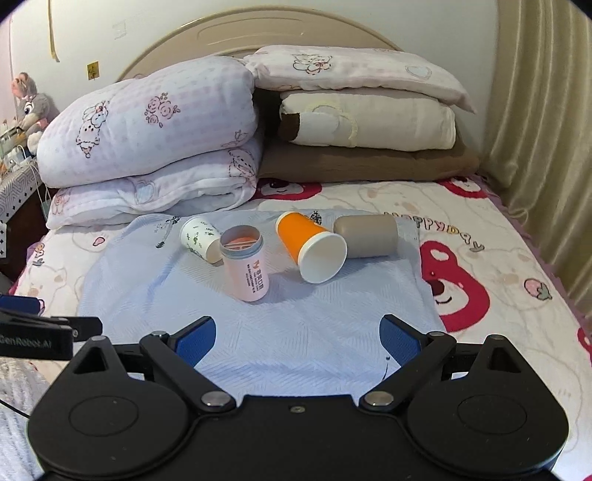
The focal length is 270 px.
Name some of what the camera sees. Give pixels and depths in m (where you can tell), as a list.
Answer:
- grey-brown cup (368, 237): 0.457 m
- curtain (536, 130)
- light blue cloth (318, 315): 0.416 m
- orange cup (309, 246): 0.417 m
- pink cup (246, 265): 0.376 m

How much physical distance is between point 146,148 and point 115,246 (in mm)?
243

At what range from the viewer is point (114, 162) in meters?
0.53

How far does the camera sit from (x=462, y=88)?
564 millimetres

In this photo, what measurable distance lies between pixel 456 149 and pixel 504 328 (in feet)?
1.80

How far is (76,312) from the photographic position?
436 mm

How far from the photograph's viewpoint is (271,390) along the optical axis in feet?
1.11

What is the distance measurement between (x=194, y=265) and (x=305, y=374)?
0.978 feet

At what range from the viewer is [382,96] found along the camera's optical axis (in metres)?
0.60

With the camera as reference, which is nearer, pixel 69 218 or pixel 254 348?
pixel 254 348

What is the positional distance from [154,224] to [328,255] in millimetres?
443

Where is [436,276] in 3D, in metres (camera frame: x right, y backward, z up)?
(0.278, -0.495, -0.037)

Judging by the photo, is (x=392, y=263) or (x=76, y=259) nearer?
(x=392, y=263)

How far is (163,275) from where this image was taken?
0.48 m

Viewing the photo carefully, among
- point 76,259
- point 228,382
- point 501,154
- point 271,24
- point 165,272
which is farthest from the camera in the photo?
point 501,154

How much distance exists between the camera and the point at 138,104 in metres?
0.47

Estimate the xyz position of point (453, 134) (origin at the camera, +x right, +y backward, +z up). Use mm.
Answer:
(440, -627, 348)

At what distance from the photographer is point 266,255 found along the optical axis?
52.1 cm
